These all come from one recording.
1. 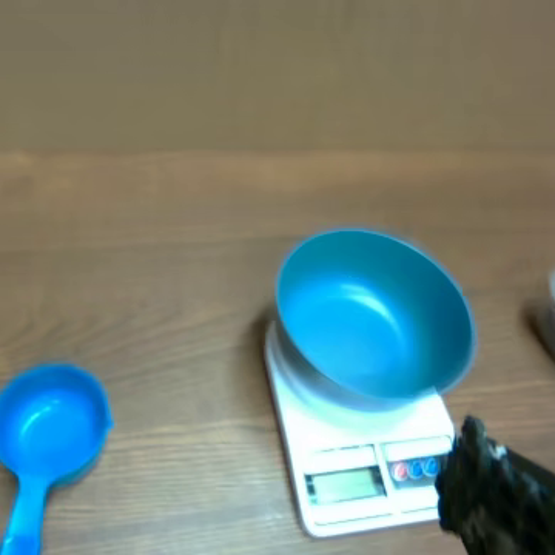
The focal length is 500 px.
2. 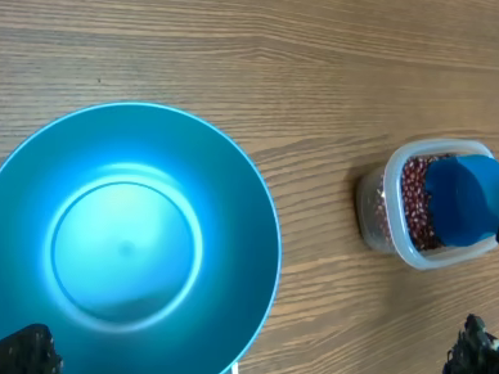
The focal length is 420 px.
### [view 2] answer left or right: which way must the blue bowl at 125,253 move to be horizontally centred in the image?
Right

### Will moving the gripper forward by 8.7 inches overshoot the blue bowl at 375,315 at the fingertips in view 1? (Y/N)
N

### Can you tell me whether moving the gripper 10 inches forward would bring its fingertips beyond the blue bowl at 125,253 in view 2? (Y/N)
Y

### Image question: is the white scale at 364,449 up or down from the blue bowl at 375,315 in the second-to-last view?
Down

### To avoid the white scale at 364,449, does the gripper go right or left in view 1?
Left

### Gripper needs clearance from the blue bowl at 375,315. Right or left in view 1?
Left

